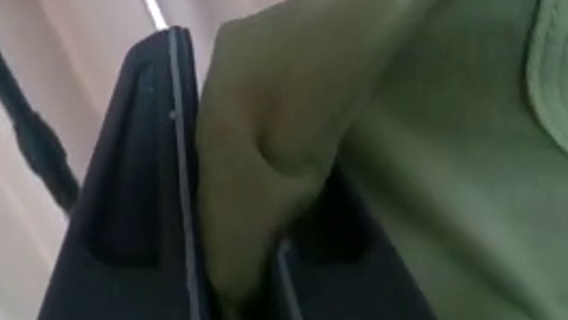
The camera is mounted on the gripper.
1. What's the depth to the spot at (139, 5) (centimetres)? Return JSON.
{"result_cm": 79.2}
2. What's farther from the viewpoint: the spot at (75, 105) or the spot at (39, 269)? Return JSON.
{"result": "spot at (39, 269)"}
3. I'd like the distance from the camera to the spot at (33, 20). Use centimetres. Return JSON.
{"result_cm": 75.2}
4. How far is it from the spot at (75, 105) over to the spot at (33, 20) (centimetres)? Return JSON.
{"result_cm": 13.1}
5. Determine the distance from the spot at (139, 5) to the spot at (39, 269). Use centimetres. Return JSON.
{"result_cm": 47.4}
